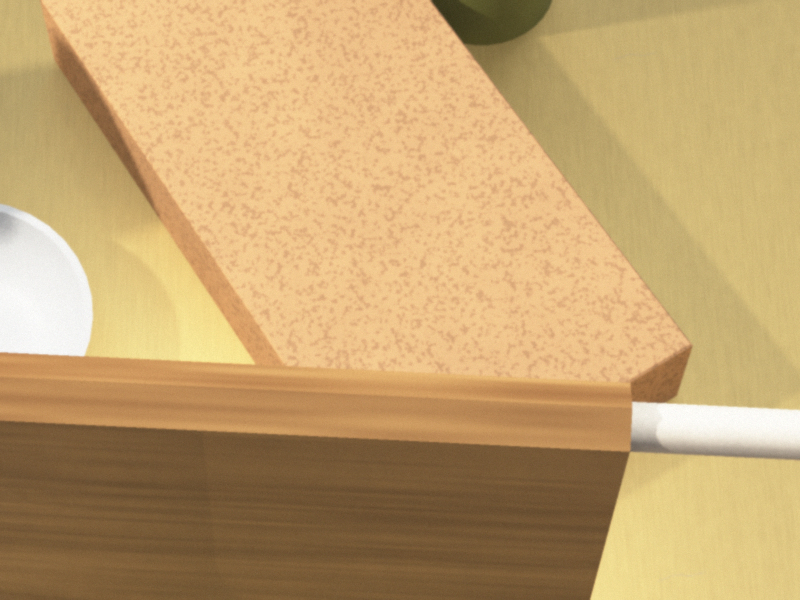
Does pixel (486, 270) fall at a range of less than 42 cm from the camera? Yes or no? no
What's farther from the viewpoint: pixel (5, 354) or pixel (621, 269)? pixel (621, 269)
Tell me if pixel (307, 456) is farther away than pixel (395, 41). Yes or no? no
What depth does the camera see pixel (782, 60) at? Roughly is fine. 84 cm
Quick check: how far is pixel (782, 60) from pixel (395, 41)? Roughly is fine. 16 cm
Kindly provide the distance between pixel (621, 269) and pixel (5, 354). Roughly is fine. 42 cm
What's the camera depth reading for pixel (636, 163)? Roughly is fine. 82 cm
